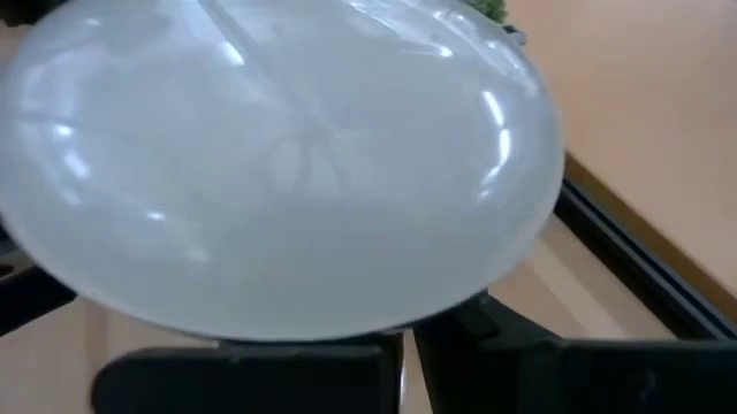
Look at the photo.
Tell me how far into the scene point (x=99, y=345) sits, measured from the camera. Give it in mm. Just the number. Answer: 201
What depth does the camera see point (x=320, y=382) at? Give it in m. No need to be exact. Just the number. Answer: 0.04
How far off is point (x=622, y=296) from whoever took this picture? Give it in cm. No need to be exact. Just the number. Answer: 26
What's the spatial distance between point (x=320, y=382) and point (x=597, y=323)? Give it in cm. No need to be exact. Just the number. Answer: 27
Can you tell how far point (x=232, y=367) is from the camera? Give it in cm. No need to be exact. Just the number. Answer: 4
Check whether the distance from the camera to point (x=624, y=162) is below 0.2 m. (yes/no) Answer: No
